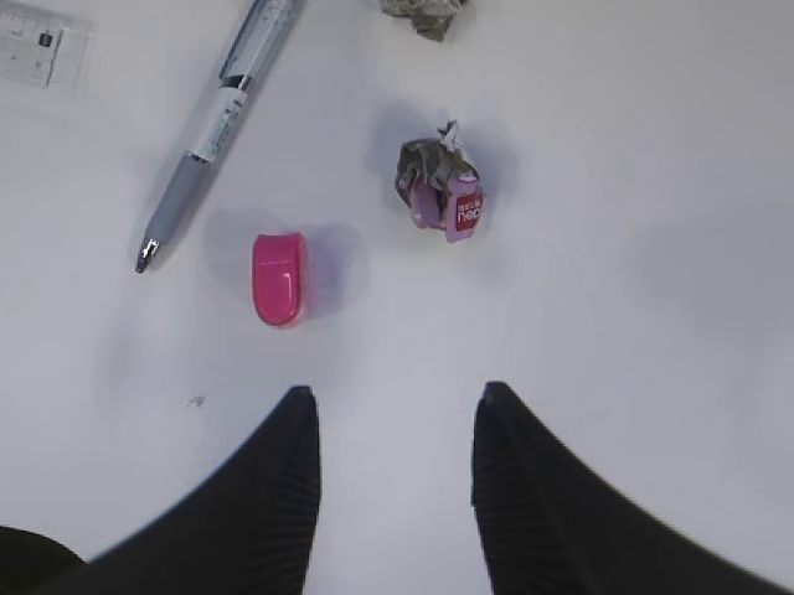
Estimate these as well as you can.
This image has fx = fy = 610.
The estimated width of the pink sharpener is 20 mm.
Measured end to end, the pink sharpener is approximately 37 mm.
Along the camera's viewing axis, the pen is 260 mm out.
